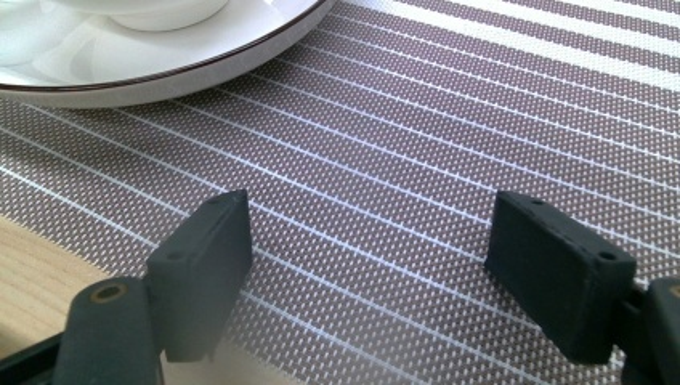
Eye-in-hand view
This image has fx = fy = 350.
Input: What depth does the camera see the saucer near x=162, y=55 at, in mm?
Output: 141 millimeters.
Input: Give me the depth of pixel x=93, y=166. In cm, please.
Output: 12.3 centimeters.
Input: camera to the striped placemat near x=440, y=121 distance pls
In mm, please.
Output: 132 millimeters.
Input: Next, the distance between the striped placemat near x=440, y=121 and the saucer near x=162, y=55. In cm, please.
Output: 11.4 centimeters.
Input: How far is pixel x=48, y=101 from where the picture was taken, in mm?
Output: 104 millimeters.
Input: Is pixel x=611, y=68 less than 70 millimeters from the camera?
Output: Nope.
